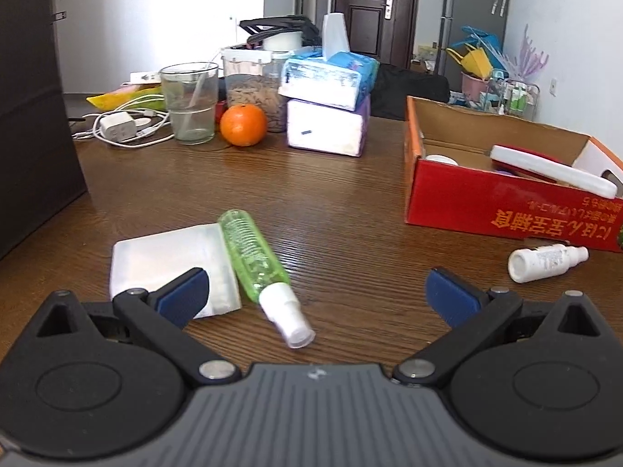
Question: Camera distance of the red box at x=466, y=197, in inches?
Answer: 11.4 in.

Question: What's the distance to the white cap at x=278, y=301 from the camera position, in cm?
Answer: 20.0 cm.

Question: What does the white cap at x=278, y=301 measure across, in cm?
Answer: 1.8 cm.

